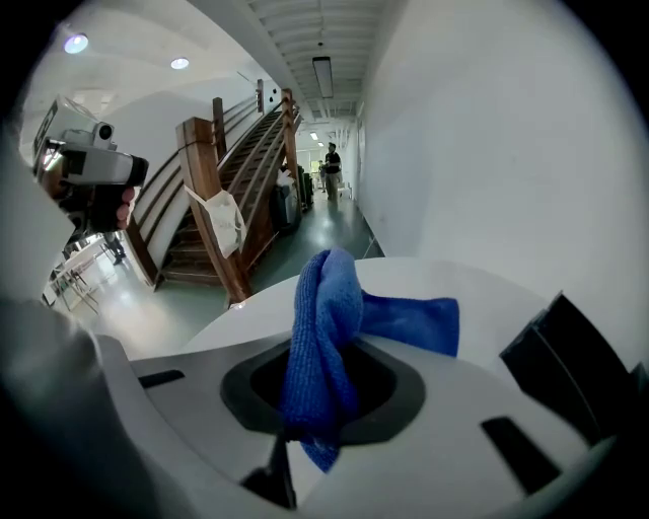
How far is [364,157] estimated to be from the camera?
7.770 ft

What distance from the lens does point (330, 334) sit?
82 mm

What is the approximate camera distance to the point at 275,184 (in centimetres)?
202.3

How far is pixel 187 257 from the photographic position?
4.709 feet

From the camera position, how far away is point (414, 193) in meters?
0.832

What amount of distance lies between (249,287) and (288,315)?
1.190 m

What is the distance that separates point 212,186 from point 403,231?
50.79 inches

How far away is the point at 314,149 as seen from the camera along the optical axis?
3.550m

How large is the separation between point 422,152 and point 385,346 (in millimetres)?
993

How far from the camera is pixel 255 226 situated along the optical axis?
157.1 centimetres

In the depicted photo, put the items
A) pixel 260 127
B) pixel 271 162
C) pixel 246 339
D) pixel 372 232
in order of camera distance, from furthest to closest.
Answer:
pixel 372 232 > pixel 271 162 > pixel 260 127 > pixel 246 339

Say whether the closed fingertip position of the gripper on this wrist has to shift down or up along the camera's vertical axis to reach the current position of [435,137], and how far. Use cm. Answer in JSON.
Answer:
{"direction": "up", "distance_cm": 60.7}

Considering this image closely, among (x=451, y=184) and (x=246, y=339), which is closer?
(x=246, y=339)

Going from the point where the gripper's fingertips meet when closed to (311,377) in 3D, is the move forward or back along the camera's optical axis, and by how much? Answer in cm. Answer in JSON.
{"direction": "back", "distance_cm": 4.1}

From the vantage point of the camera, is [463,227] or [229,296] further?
[229,296]

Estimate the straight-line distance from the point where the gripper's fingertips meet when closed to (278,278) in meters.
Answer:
1.458

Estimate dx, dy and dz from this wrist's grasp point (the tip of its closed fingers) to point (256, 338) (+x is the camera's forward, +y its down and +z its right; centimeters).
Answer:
(2.6, 2.7, -6.0)

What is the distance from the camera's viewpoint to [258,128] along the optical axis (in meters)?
1.256

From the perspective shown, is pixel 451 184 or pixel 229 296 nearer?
pixel 451 184

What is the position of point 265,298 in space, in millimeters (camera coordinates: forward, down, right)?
(179, 53, -73)

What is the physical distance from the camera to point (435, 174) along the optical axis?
1.916 ft

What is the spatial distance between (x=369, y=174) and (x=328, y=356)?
8.023ft

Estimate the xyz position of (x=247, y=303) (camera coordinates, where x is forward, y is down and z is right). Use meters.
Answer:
(0.172, 0.058, -0.093)

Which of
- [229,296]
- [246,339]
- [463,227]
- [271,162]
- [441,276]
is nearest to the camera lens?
[246,339]

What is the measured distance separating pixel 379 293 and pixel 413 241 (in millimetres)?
877

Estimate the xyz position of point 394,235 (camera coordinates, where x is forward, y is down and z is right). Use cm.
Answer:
(122.8, -17.2, 59.9)

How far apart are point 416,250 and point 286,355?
3.177 feet
